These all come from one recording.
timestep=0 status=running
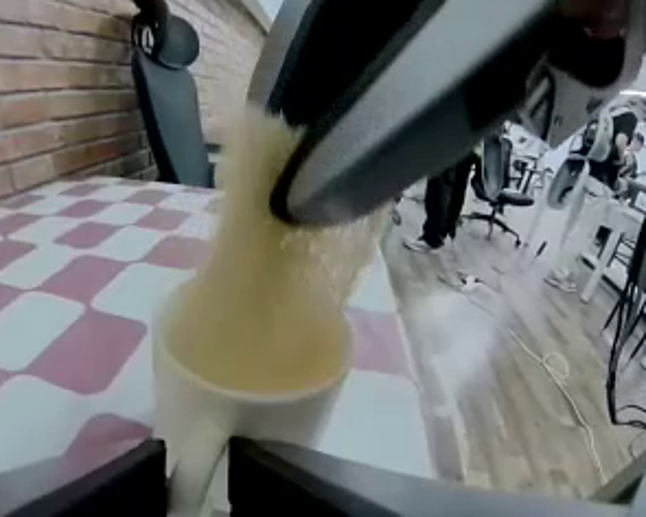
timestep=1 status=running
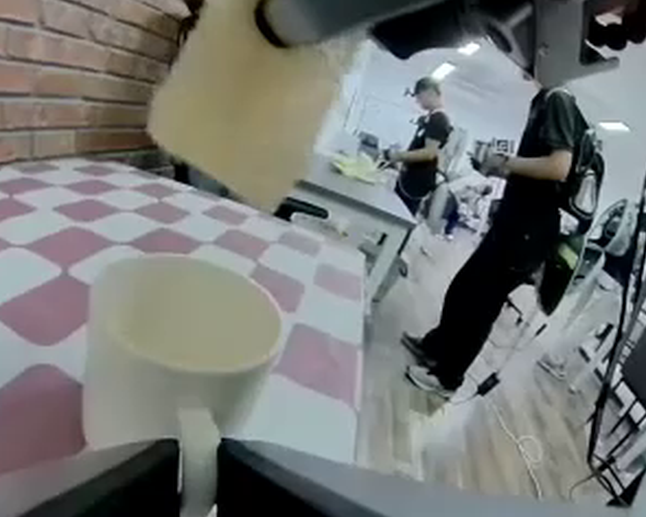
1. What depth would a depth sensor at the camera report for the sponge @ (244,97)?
It's about 5.1 in away.
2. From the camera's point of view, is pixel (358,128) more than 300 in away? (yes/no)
no
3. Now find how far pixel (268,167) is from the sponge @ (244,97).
Around 1.3 in.
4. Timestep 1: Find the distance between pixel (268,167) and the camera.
It's 5.9 in away.
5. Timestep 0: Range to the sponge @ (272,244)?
Maybe 4.1 in.
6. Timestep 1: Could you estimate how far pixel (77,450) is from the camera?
Approximately 4.8 in.
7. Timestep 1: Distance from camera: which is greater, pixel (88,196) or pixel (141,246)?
Pixel (88,196).
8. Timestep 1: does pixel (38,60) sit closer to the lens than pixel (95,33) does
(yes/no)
yes
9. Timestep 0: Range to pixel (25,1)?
Approximately 13.2 in.
